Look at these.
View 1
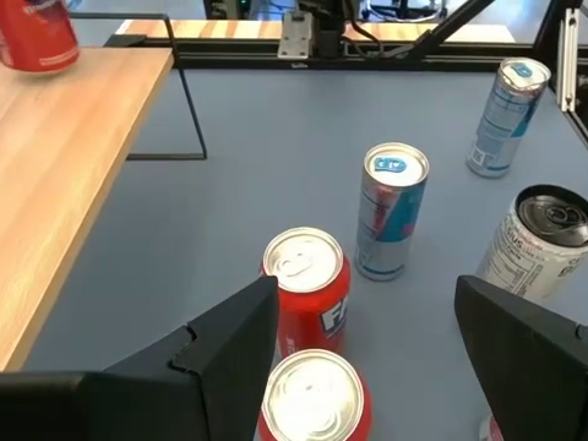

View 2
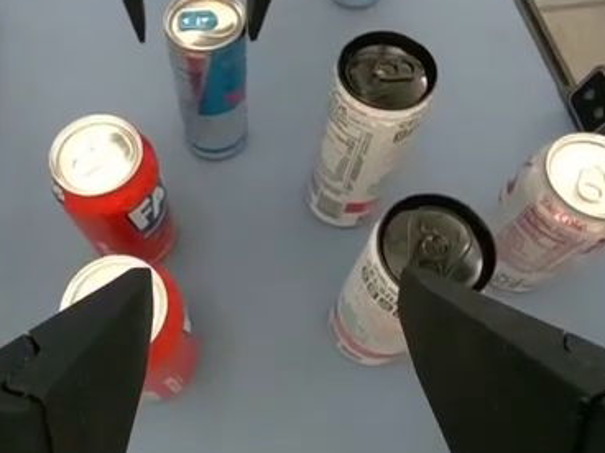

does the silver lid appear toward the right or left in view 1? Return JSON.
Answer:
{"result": "right"}
